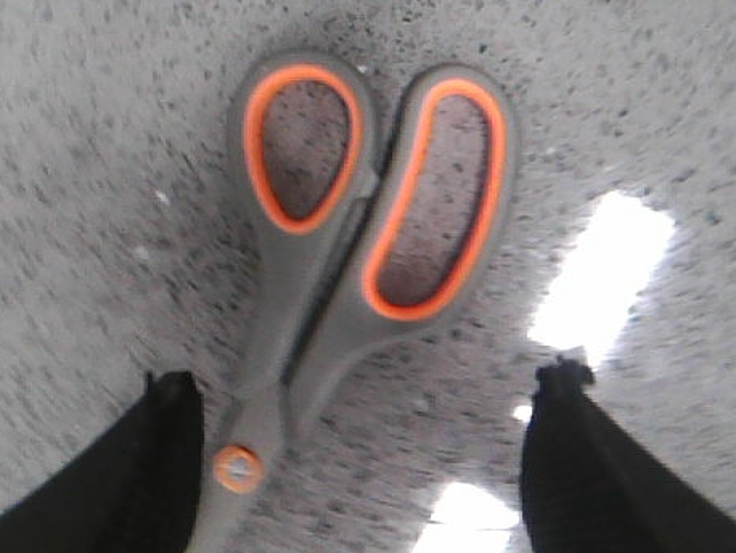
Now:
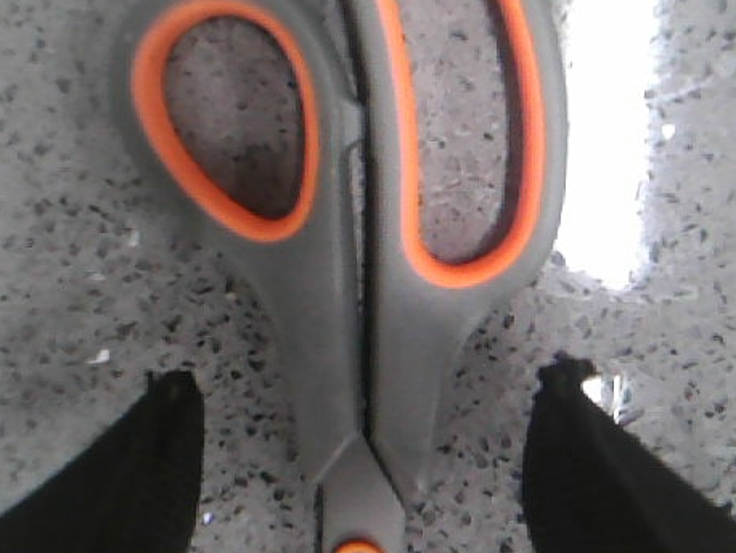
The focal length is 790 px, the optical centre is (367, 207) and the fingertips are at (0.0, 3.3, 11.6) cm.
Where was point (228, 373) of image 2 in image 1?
[214, 304]
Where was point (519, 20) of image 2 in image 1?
[497, 176]
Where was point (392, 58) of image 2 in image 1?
[411, 160]
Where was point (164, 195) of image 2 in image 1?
[232, 172]
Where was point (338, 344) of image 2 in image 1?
[293, 317]
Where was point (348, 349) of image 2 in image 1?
[299, 323]
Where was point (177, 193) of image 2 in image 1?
[240, 175]
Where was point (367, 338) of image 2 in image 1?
[312, 323]
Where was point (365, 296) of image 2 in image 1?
[324, 297]
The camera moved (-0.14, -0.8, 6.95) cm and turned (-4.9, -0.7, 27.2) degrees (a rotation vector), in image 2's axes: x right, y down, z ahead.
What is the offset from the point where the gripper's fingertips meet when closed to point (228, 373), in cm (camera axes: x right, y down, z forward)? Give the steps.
Same point in image 1: (214, 304)
Lens distortion: small
Without the rotation = (214, 304) rotated by (4.9, 0.7, -27.2) degrees = (270, 294)
Disparity in y = 294 - 373 = -79 px
Pixels from centre = 294 - 207 = 87 px
Depth = (focal length * move down - pixels from centre * move ahead) / disparity = (790 * (-0.8) - 87 * 6.95) / (-79) = (-632 - 604.65) / (-79) = -1236.65 / (-79) = 15.7 cm
Right of the camera = (x - centre x) * depth / focal length = (228 - 367) * 15.7 / 790 = -2.8 cm
Down from the camera = (y - centre y) * depth / focal length = (373 - 207) * 15.7 / 790 = 3.3 cm
Offset = (right, down, depth) - fingertips = (-2.8, 3.3, 15.7) - (0.0, 3.3, 11.6) = (-2.8, 0.0, 4.1) cm
Is that point where the fingertips would close? no
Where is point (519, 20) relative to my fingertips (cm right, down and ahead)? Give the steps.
Same point in image 1: (497, 176)
Lens distortion: small
Without the rotation = (497, 176) rotated by (4.9, 0.7, -27.2) degrees = (463, 51)
Disparity in x = 463 - 519 = -56 px
Pixels from centre = 463 - 367 = 96 px
Depth = (focal length * move right - pixels from centre * move ahead) / disparity = (790 * (-0.14) - 96 * 6.95) / (-56) = (-110.6 - 667.2) / (-56) = -777.8 / (-56) = 13.9 cm
Right of the camera = (x - centre x) * depth / focal length = (519 - 367) * 13.9 / 790 = 2.7 cm
Down from the camera = (y - centre y) * depth / focal length = (20 - 207) * 13.9 / 790 = -3.3 cm
Offset = (right, down, depth) - fingertips = (2.7, -3.3, 13.9) - (0.0, 3.3, 11.6) = (2.7, -6.6, 2.3) cm
Is that point where the fingertips would close? no
